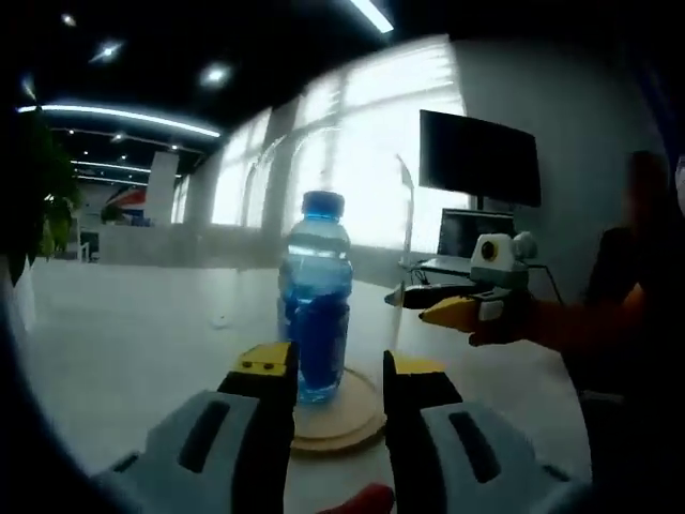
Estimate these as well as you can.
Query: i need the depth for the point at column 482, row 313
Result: I'd say 7 in.
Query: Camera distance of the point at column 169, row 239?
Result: About 31 in from the camera.
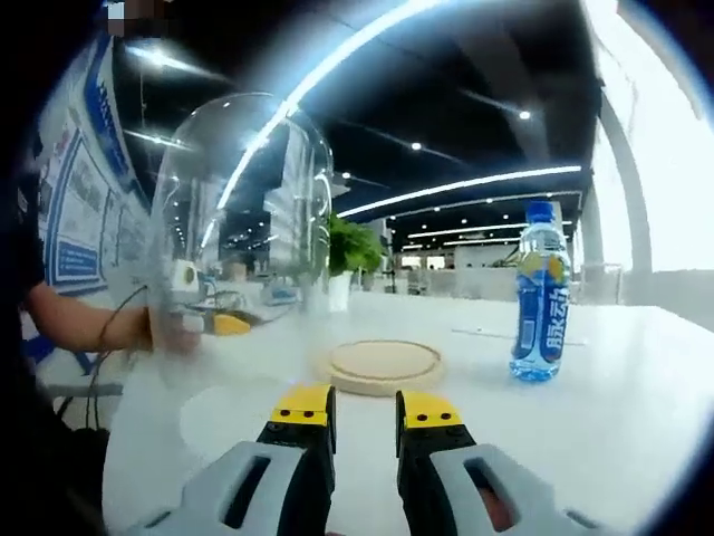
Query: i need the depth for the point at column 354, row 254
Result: I'd say 27 in.
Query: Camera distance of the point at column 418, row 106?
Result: About 87 in from the camera.
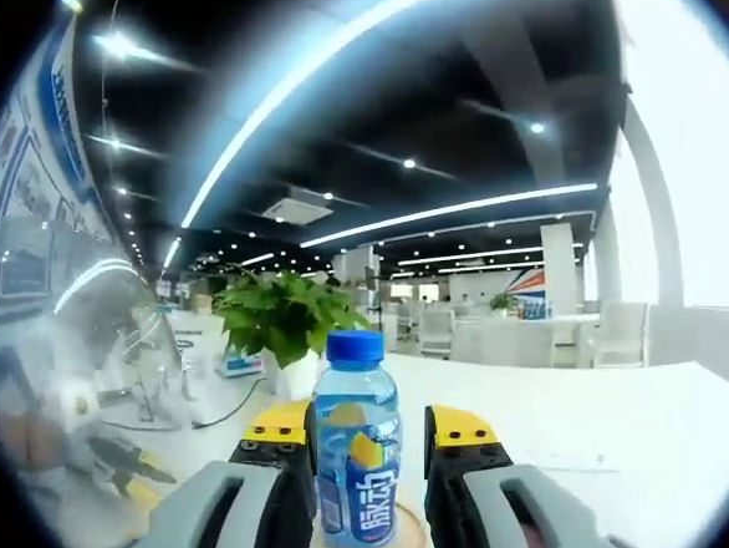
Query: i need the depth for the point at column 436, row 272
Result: I'd say 193 in.
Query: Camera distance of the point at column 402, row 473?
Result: About 11 in from the camera.
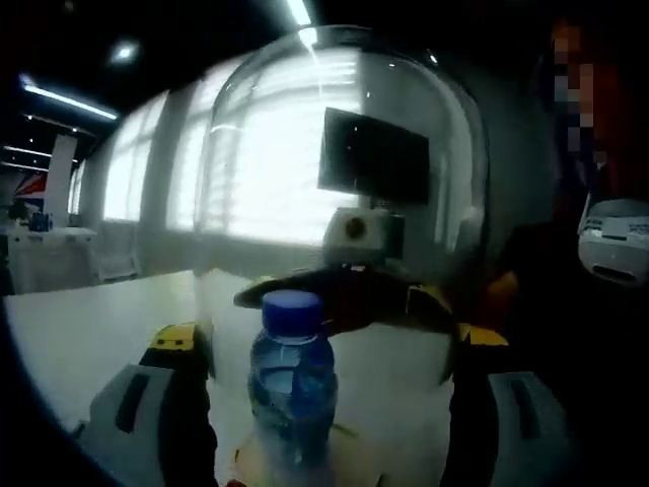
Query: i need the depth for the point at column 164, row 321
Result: I'd say 16 in.
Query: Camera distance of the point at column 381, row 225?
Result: About 10 in from the camera.
